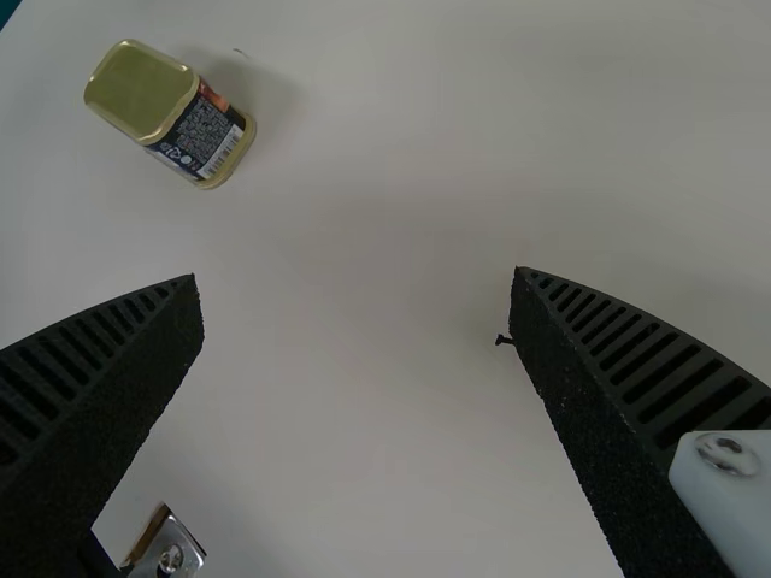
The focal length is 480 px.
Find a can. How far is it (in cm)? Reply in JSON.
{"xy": [146, 93], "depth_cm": 26.6}
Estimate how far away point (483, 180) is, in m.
0.221
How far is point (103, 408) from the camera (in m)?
0.081
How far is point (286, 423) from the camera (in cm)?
22.4
